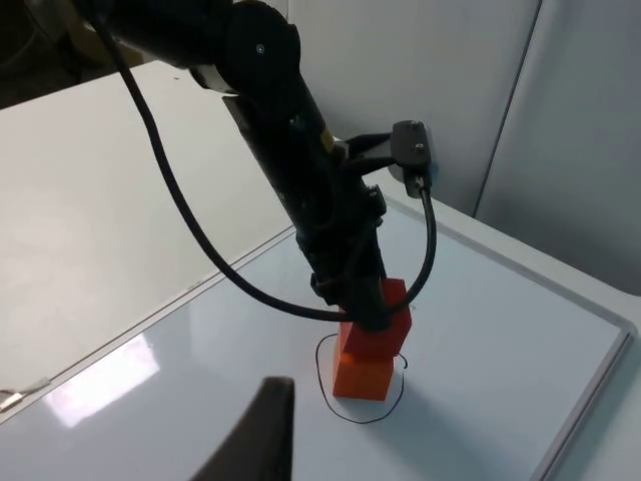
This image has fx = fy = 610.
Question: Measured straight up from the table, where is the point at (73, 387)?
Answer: 0.0 cm

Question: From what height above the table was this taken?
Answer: 46.1 cm

